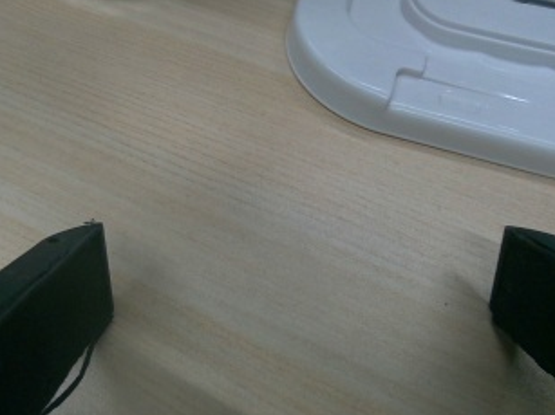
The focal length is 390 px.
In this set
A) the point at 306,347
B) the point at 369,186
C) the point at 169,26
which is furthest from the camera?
the point at 169,26

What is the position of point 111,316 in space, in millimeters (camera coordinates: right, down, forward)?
(-38, 25, 88)

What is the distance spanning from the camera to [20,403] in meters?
0.05

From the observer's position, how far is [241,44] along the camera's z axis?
13.8 centimetres

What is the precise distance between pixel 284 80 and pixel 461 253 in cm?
7.6

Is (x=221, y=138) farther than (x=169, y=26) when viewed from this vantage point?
No

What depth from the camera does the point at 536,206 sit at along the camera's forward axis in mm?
111

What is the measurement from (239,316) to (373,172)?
56 millimetres

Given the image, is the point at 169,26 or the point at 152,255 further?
the point at 169,26

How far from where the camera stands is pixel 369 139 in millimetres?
120

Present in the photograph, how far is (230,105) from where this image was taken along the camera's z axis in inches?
4.91

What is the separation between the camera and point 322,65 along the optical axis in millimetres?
118

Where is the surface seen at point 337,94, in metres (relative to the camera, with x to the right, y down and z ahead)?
(0.018, -0.034, 0.119)

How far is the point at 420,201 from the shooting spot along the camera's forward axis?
0.11 metres

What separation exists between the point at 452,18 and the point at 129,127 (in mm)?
109

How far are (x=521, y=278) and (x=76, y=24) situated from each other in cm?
15.9

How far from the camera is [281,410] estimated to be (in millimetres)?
85

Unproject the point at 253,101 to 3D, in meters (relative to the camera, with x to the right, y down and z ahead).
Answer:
(-0.008, -0.034, 0.126)

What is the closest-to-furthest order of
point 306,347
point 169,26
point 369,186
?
1. point 306,347
2. point 369,186
3. point 169,26

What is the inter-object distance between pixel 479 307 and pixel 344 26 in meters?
0.09

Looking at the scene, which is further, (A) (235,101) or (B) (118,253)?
(A) (235,101)

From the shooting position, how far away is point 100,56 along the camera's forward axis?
0.13 meters
